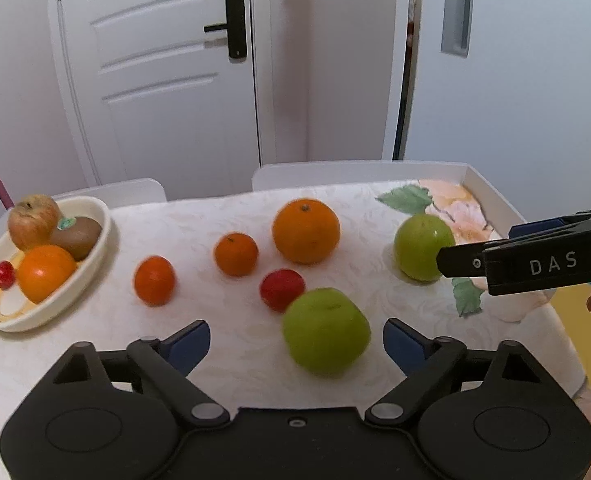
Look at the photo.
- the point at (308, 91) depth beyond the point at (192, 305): 822mm
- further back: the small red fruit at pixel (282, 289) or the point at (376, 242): The point at (376, 242)
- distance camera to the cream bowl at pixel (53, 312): 193mm
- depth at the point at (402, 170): 341mm
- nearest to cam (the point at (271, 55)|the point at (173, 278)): The point at (173, 278)
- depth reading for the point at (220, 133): 1140mm
